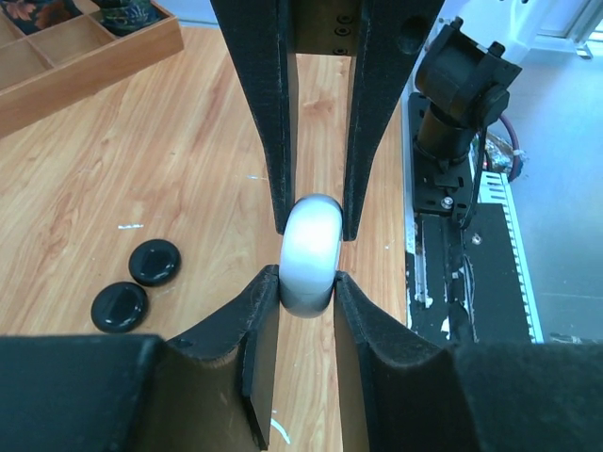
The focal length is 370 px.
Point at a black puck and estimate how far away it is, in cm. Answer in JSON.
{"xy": [120, 306], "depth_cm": 32.5}
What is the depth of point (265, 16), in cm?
9.5
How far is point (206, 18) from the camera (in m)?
0.66
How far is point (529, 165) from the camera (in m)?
0.46
